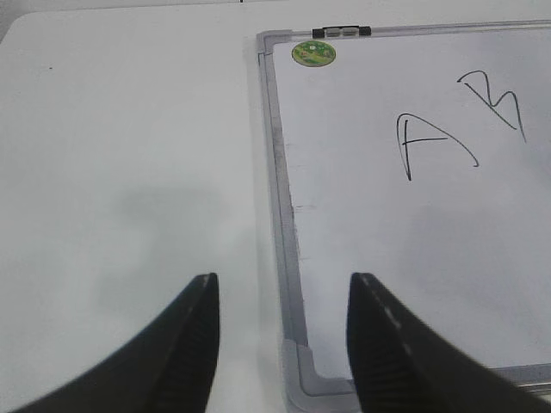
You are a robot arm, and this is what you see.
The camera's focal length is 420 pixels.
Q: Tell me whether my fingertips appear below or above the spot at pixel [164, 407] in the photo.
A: above
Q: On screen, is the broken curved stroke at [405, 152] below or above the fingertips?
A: above
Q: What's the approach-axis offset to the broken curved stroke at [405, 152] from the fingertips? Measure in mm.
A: approx. 316 mm
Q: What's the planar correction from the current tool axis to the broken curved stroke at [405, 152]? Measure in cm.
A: right by 12.6 cm; down by 4.1 cm
